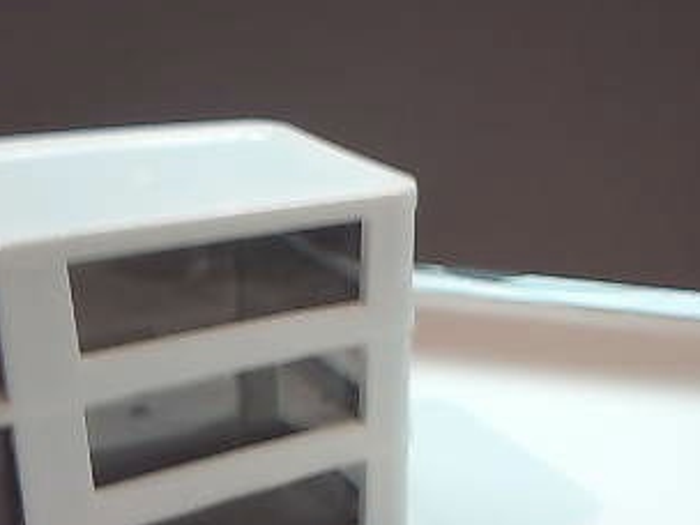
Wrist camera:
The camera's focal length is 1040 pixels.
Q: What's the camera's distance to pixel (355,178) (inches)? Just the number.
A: 15.5
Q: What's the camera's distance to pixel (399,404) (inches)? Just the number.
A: 16.1
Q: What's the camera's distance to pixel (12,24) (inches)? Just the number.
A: 28.9
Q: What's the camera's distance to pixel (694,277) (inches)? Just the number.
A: 25.5
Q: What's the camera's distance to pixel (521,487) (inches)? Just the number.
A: 18.7
